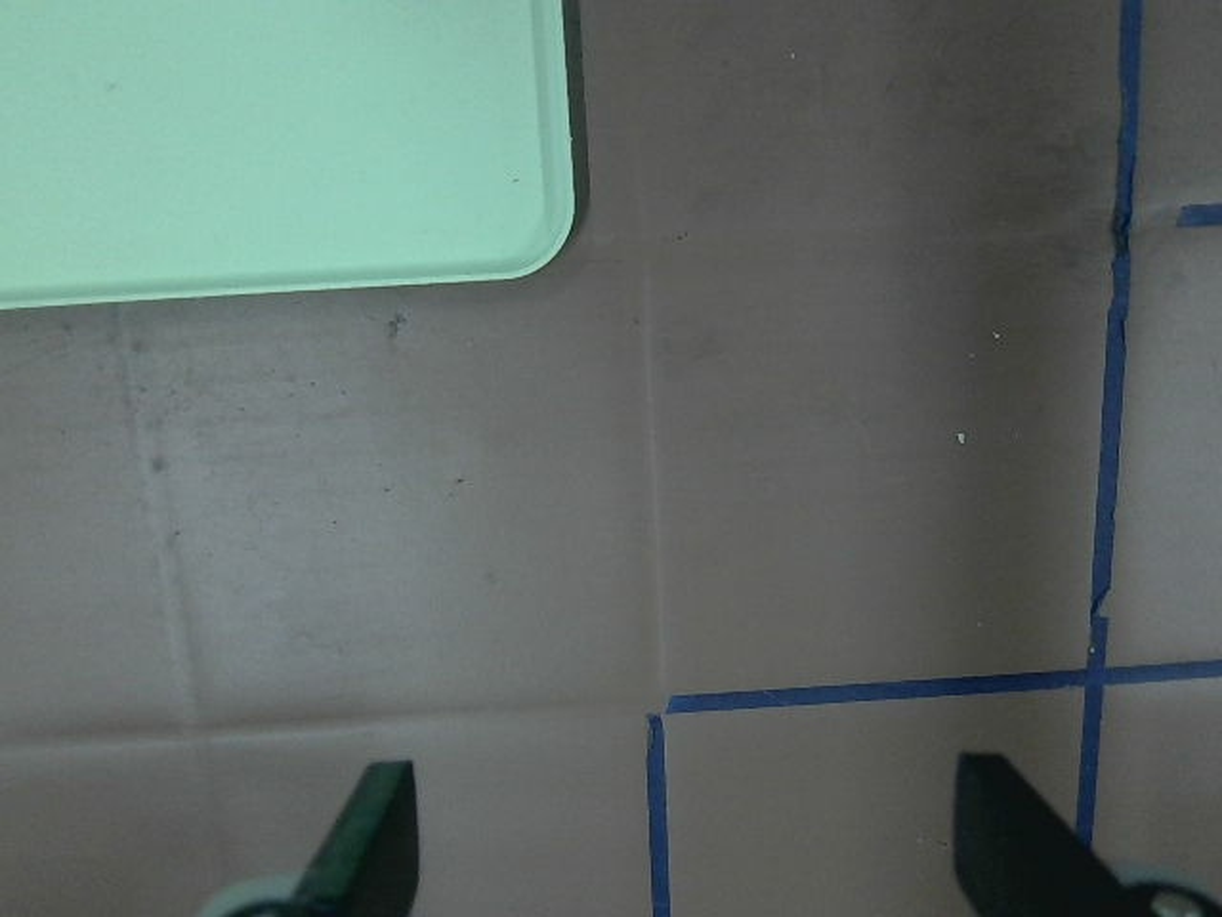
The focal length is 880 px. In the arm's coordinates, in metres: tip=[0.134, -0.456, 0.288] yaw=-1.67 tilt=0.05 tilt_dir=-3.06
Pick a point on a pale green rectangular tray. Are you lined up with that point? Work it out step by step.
Pale green rectangular tray: pixel (201, 148)
Going straight down, the gripper lands at: (635, 490)
Gap right in the picture ≈ -0.200 m
Gap up in the picture ≈ 0.168 m
Picture right, in the arm's axes = (cos(yaw), sin(yaw)) = (cos(-1.67), sin(-1.67)) = (-0.099, -0.995)
Picture up, in the arm's axes = (-sin(yaw), cos(yaw)) = (0.995, -0.099)
Move = gap right × picture right + gap up × picture up = -0.200 × (-0.099, -0.995) + 0.168 × (0.995, -0.099) = (0.187, 0.182) m
Goal = tip + move = (0.134, -0.456) + (0.187, 0.182) = (0.321, -0.274) m
Length of the move = √(0.187² + 0.182²) = 0.261 m
Lined up (within 0.02 m)? 0.261 ≥ 0.02, so no
